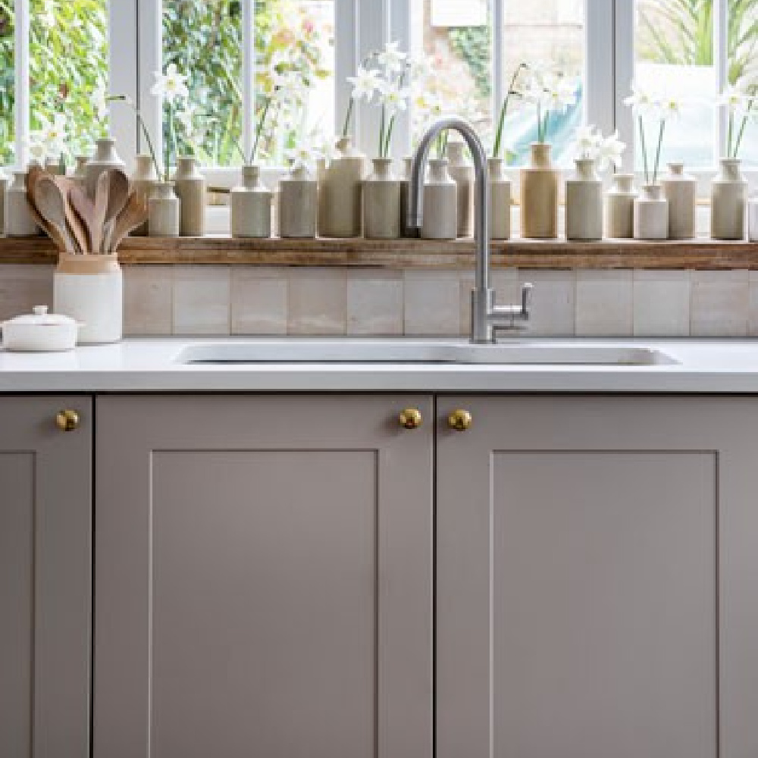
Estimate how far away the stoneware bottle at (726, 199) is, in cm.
302.5
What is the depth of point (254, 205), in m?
3.00
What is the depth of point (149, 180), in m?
3.02
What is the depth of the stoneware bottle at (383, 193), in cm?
298.4
